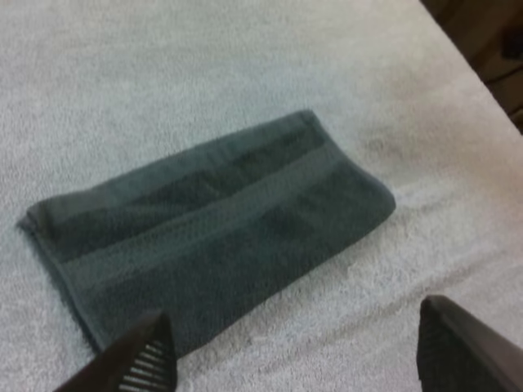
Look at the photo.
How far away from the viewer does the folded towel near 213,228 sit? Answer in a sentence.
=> The camera is separated from the folded towel near 213,228 by 38 centimetres.
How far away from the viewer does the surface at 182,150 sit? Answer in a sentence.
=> The camera is separated from the surface at 182,150 by 41 centimetres.
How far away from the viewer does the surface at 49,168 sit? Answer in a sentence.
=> The camera is separated from the surface at 49,168 by 35 centimetres.
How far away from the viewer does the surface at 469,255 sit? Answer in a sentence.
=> The camera is separated from the surface at 469,255 by 48 centimetres.
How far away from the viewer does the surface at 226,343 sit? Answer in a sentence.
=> The camera is separated from the surface at 226,343 by 34 centimetres.
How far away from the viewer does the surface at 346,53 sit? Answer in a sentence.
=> The camera is separated from the surface at 346,53 by 56 centimetres.
